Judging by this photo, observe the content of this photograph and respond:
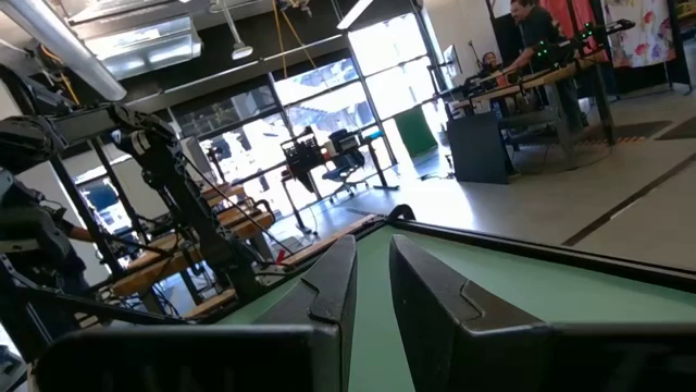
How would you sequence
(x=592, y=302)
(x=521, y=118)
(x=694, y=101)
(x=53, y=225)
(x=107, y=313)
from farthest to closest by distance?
(x=694, y=101) > (x=521, y=118) > (x=107, y=313) > (x=592, y=302) > (x=53, y=225)

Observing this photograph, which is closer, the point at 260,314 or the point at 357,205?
the point at 260,314

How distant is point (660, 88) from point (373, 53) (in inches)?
111.26

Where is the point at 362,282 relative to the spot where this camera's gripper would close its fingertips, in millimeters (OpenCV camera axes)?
(18, 141, 528)

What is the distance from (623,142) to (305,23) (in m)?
3.21

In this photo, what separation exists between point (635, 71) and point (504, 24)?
1331 mm

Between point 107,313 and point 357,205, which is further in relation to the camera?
point 357,205

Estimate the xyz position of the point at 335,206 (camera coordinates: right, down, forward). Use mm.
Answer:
(-132, 139, 4065)

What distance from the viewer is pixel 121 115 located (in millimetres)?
564

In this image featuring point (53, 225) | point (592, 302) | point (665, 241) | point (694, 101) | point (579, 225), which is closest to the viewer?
point (53, 225)

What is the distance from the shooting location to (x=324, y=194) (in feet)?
12.92

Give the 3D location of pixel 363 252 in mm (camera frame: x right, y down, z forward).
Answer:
(37, 127, 778)

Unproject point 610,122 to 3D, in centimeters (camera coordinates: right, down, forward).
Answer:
(207.5, -56.3, 274.3)

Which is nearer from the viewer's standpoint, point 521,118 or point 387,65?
point 521,118

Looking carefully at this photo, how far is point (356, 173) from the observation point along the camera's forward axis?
3.86 m

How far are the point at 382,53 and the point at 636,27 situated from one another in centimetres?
234.9

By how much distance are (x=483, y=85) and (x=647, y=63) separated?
1543 mm

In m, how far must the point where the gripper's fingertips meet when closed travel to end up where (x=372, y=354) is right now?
0.38

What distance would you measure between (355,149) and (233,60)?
1620mm

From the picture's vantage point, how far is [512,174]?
3.01m

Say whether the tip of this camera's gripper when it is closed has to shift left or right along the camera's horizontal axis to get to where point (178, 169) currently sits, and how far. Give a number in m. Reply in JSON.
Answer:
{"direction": "left", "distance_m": 0.327}

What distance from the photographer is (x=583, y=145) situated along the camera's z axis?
10.012 ft

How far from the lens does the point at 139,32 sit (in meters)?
2.97

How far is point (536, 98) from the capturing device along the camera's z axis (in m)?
2.73

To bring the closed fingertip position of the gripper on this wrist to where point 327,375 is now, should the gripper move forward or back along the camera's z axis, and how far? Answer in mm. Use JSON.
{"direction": "back", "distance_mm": 68}

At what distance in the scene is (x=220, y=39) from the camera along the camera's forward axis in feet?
12.08

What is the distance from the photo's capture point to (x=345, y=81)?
4013 mm
